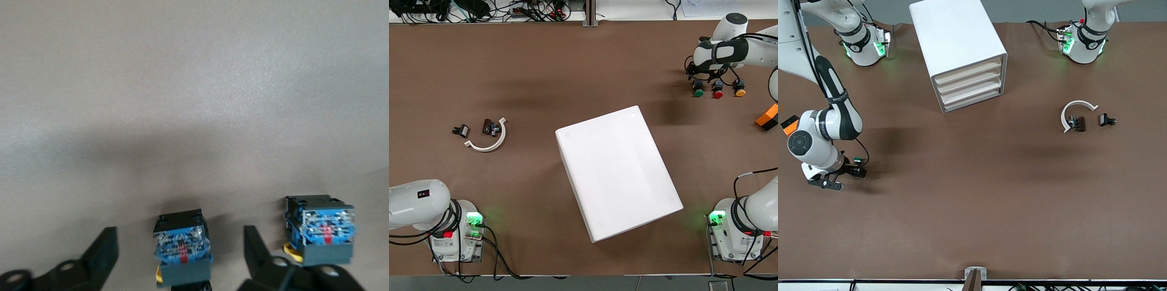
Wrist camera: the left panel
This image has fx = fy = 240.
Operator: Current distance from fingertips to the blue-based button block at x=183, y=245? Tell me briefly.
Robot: 17 mm.
